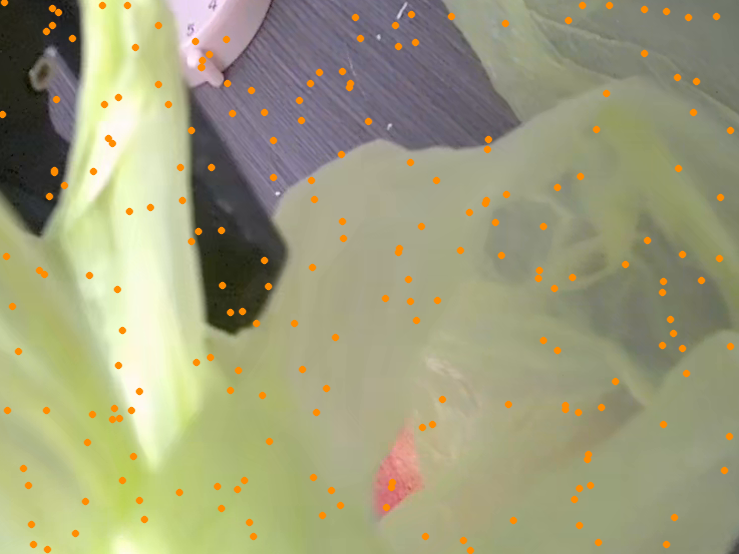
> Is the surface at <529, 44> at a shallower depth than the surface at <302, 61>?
yes
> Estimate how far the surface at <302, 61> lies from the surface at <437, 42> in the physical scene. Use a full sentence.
Measured in 3D, the distance from the surface at <437, 42> to the surface at <302, 61> is 0.083 metres.
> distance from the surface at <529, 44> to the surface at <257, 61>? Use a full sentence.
As the crow flies, the surface at <529, 44> to the surface at <257, 61> is 0.181 metres.
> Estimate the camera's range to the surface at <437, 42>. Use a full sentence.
The surface at <437, 42> appears at a camera distance of 0.398 metres.
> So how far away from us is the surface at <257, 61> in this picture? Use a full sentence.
The surface at <257, 61> has a depth from the camera of 0.444 metres.
